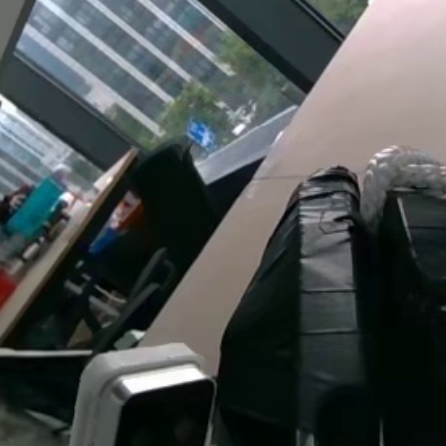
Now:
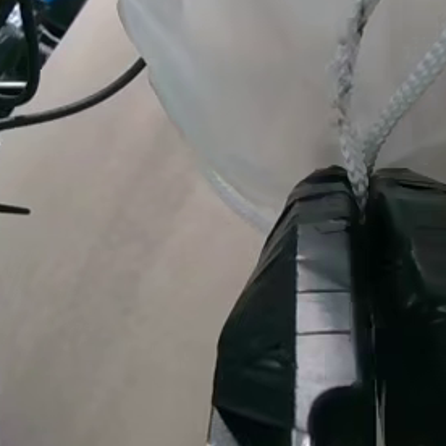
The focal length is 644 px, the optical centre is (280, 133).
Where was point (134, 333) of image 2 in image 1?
out of view
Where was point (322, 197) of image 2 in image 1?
on the gripper
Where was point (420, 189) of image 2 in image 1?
on the gripper
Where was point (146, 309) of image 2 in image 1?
out of view
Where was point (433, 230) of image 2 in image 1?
on the gripper
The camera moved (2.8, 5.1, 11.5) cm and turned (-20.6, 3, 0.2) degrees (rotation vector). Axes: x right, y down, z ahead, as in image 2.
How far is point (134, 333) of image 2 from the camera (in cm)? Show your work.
Match in image 1: out of view, so can't triangulate
Depth ≈ 27.0 cm
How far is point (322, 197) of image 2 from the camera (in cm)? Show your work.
Match in image 1: it moves with the camera, so can't triangulate
Depth ≈ 8.0 cm
